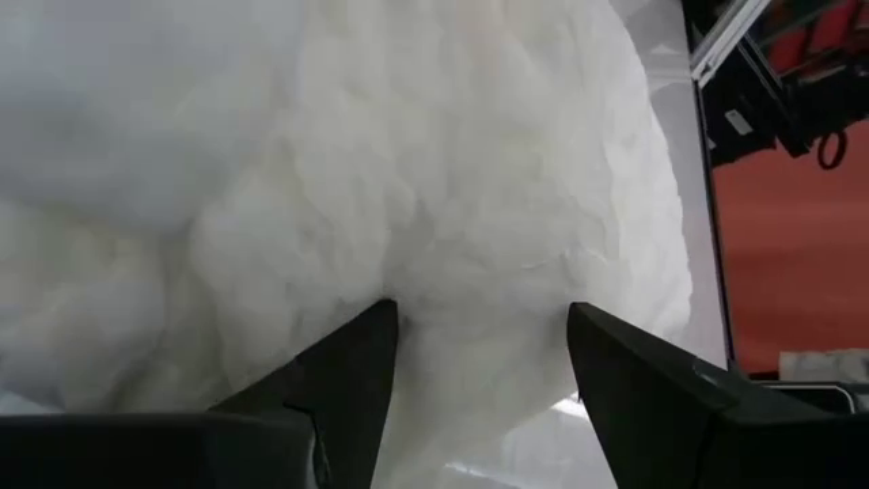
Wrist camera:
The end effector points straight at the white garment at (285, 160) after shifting 0.044 m to the left and 0.041 m up.
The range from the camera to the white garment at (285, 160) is 0.096 m.
